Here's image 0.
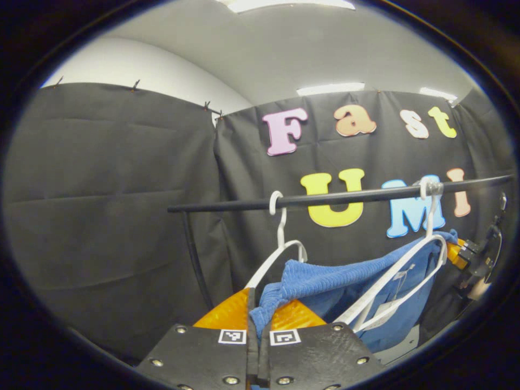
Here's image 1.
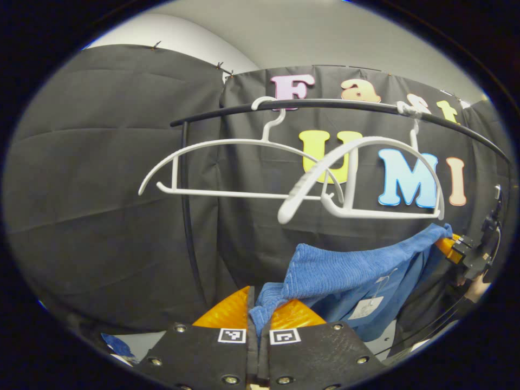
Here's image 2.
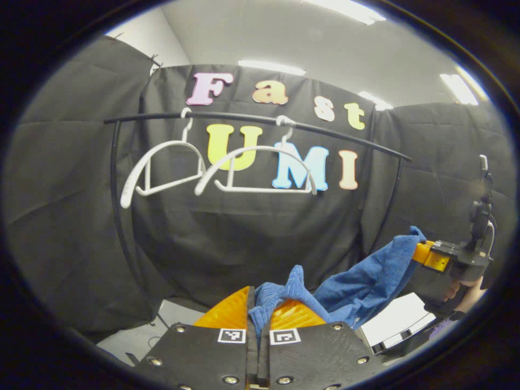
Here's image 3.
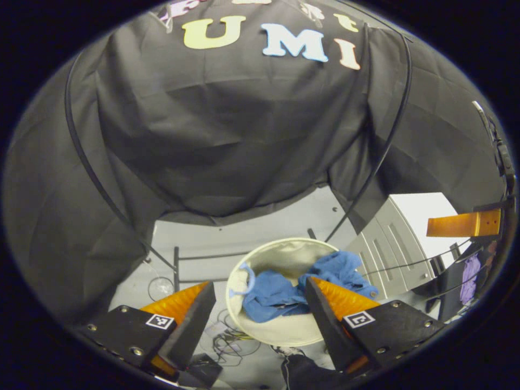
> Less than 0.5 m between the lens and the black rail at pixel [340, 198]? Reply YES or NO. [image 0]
YES
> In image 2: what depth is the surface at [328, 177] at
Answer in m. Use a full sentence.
The camera sees the surface at [328, 177] at a depth of 1.143 m.
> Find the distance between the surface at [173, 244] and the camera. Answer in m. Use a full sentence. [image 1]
The picture puts the surface at [173, 244] at a depth of 0.826 m.
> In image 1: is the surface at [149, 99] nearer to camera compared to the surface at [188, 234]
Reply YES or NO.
NO
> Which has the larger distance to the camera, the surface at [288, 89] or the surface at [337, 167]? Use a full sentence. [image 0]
Between the surface at [288, 89] and the surface at [337, 167], the one lying at greater depth is the surface at [288, 89].
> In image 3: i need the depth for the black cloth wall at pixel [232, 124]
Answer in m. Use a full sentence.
From the lens, the black cloth wall at pixel [232, 124] is about 0.833 m away.
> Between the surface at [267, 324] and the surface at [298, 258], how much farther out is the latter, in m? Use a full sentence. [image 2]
From the viewpoint, the surface at [298, 258] is farther than the surface at [267, 324] by approximately 1.106 m.
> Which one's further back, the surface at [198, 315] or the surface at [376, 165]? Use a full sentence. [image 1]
Measured from the camera, the farther of the surface at [198, 315] and the surface at [376, 165] is the surface at [198, 315].
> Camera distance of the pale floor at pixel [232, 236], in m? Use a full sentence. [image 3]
The distance between the camera and the pale floor at pixel [232, 236] comes out to 1.126 m.
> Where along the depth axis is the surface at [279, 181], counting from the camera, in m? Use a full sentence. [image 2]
Along the camera's viewing axis, the surface at [279, 181] is 1.108 m out.
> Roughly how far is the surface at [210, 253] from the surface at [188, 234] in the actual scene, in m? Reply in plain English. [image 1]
Straight-line distance, the surface at [210, 253] to the surface at [188, 234]: 0.649 m.
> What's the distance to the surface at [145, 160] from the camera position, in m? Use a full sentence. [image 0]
The surface at [145, 160] is at a depth of 0.746 m.
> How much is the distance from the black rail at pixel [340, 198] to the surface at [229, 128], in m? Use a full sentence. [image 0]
Measured point to point, the black rail at pixel [340, 198] and the surface at [229, 128] are 1.189 m apart.
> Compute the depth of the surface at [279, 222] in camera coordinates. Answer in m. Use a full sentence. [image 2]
The surface at [279, 222] sits 1.106 m from the camera.
